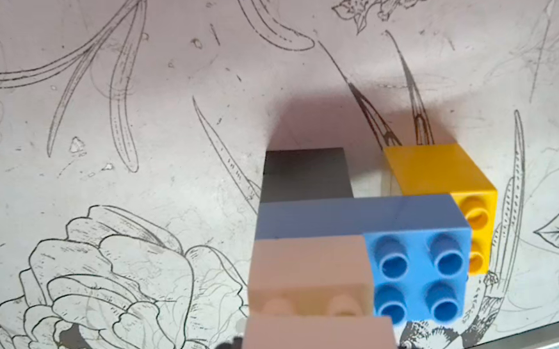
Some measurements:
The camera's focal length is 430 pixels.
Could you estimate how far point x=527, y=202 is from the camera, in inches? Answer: 7.1 in
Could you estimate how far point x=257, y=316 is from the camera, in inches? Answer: 3.8 in
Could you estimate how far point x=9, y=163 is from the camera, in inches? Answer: 7.3 in
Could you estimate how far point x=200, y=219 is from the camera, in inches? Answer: 7.6 in
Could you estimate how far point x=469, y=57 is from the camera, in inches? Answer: 6.2 in
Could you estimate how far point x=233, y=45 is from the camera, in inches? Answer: 6.3 in
